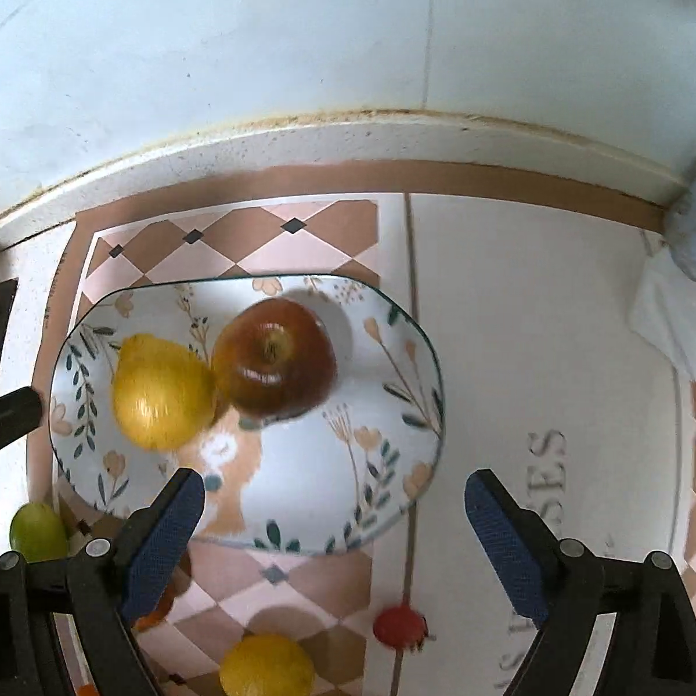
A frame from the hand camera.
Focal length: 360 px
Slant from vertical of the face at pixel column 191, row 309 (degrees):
53°
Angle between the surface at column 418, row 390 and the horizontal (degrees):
40°
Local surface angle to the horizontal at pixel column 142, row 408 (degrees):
24°
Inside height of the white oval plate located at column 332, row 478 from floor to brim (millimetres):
21 millimeters
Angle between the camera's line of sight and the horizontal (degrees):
74°
